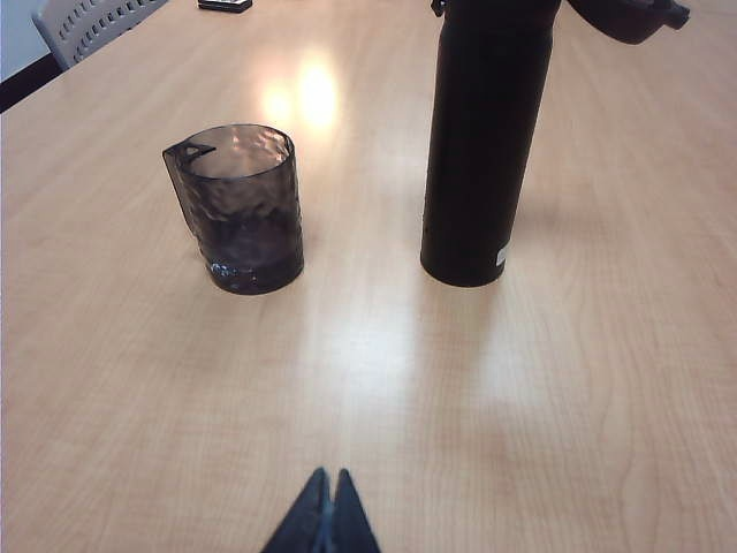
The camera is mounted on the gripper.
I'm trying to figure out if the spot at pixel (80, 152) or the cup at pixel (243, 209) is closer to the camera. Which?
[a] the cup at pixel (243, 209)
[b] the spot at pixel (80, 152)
a
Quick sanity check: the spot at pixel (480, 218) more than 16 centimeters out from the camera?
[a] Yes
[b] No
a
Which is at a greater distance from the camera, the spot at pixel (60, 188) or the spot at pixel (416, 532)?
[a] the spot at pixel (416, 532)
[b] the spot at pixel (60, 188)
b
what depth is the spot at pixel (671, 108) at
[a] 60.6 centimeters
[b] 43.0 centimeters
a
